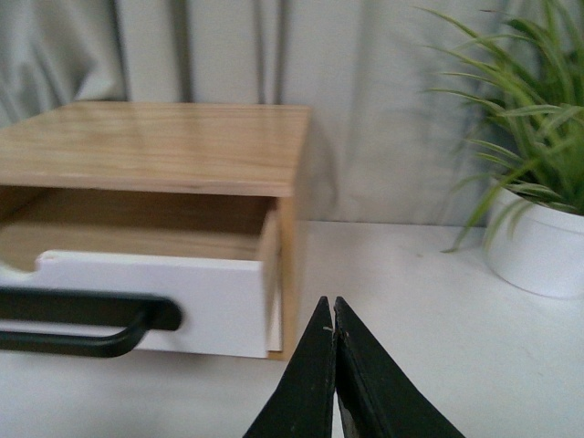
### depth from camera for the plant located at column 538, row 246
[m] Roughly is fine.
0.45 metres

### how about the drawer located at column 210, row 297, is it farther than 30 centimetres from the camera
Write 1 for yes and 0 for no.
0

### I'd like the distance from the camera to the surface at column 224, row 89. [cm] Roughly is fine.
53 centimetres

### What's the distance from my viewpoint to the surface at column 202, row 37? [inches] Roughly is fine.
19 inches

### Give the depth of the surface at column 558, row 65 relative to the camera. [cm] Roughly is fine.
44 centimetres

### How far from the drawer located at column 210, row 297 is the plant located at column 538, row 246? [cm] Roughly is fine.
42 centimetres

